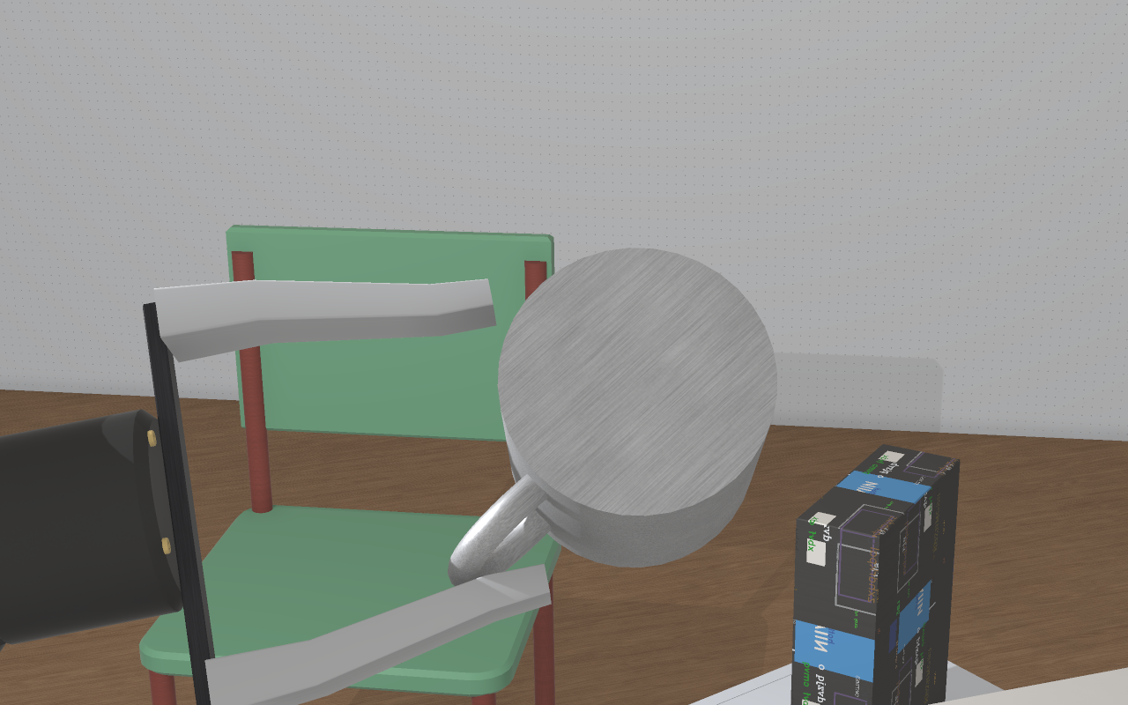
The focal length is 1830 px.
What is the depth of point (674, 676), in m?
2.935
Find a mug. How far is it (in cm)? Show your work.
Pixel: (626, 413)
Edges: (500, 403), (756, 466)
Apparent size = √((756 − 500)² + (466 − 403)²) = 264 px
True size ≈ 7.8 cm
Distance = focal length × true size / apparent size = 1830 × 7.8 / 264 = 54.1 cm
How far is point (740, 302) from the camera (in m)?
0.551
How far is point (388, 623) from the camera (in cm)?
55.2
